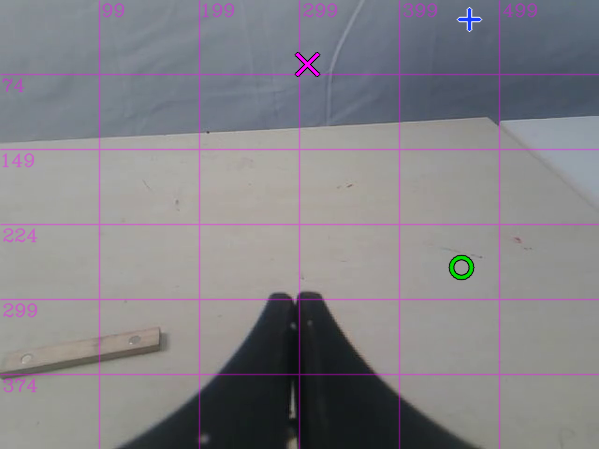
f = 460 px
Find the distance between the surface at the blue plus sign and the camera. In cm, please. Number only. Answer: 74.7
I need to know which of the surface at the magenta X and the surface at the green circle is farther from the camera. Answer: surface at the magenta X
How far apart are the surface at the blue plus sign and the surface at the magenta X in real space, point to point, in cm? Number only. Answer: 26.8
